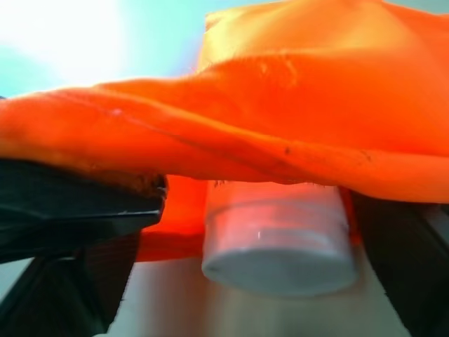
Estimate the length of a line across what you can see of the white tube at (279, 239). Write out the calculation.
Real size ~ 4.3 cm
Opposite edges: (205, 238), (350, 241)
Size in the image = sqrt((350 - 205)**2 + (241 - 238)**2) = 145 px
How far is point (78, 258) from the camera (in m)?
0.058
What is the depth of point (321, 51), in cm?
6.3
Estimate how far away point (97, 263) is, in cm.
6.2
